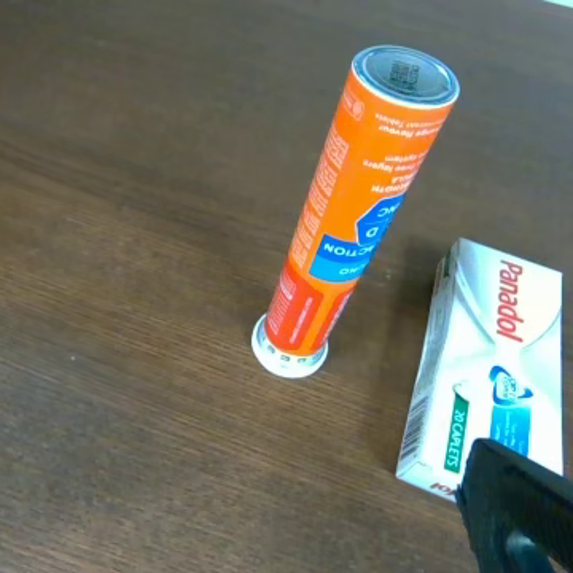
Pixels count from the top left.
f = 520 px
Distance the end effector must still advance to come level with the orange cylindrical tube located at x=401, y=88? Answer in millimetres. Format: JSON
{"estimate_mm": 68}
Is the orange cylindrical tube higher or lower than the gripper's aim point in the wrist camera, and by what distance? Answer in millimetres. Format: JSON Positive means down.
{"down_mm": -60}
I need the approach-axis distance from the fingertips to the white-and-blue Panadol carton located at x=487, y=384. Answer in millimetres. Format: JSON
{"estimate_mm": 98}
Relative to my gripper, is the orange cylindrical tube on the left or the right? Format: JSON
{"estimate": "right"}
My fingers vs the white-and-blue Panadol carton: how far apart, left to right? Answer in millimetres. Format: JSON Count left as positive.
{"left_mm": -109}
